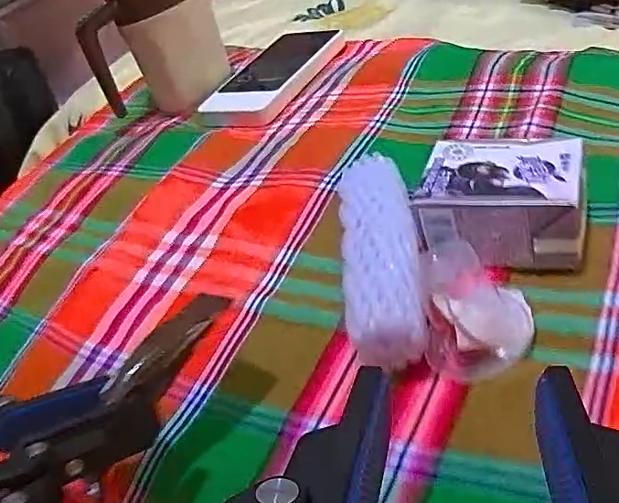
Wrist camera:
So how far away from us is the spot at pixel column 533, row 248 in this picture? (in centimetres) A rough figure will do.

around 22 centimetres

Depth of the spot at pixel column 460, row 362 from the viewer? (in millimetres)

around 207 millimetres

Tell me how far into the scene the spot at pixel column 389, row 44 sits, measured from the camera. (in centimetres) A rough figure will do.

around 44 centimetres

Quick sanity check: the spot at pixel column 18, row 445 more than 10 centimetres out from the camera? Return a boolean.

true

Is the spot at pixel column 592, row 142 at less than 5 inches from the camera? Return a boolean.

false

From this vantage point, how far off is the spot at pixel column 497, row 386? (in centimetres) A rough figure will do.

around 19 centimetres

